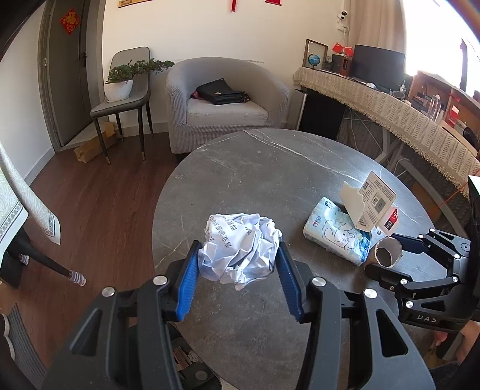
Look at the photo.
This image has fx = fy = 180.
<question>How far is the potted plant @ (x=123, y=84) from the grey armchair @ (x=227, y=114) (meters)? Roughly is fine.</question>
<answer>Approximately 0.76 m.</answer>
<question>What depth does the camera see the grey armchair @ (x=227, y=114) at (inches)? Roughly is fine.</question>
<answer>Approximately 37 in.</answer>
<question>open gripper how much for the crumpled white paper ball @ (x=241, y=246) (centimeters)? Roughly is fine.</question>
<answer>Approximately 4 cm.</answer>
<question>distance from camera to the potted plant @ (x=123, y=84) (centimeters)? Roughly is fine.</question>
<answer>Approximately 86 cm.</answer>
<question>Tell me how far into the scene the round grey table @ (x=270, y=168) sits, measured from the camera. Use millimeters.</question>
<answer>Approximately 268 mm.</answer>
